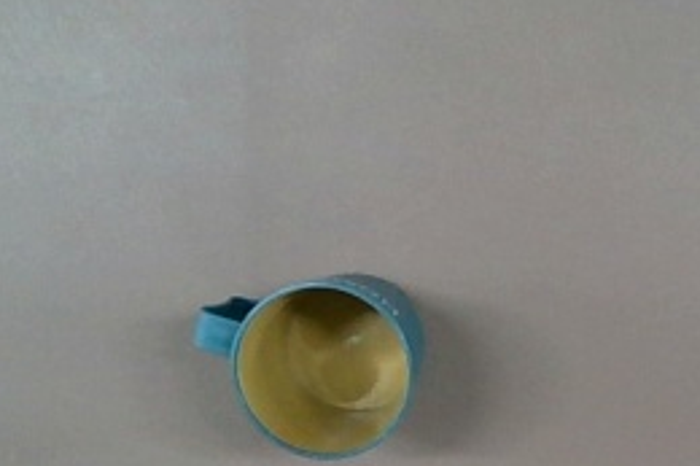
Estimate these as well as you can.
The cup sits 0.558 metres from the camera.
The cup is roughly 0.087 metres across.
